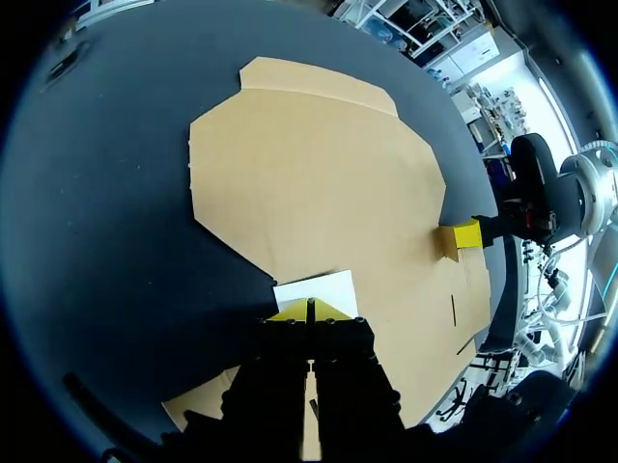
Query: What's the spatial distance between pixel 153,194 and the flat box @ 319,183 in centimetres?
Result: Somewhere around 10.1 centimetres.
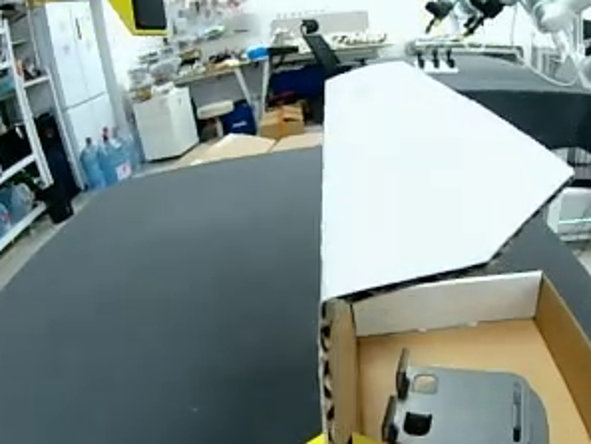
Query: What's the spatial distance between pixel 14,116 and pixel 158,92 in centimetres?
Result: Somewhere around 142.1 centimetres.
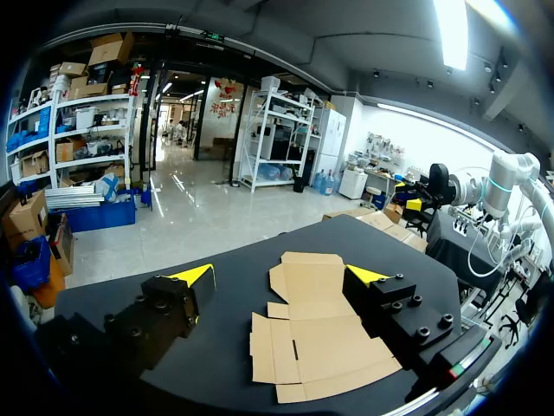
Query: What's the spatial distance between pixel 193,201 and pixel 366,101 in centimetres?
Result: Somewhere around 491.4 centimetres.
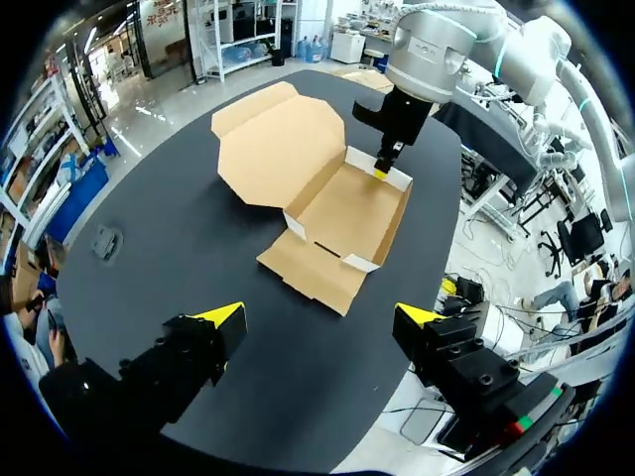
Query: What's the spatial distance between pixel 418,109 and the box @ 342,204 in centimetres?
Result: Somewhere around 19.8 centimetres.
